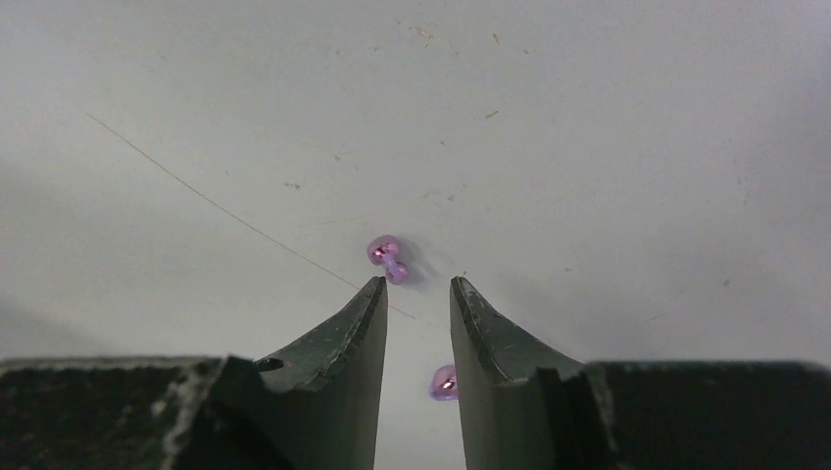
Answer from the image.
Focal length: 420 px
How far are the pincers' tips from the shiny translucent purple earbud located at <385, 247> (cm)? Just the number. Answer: 7.8
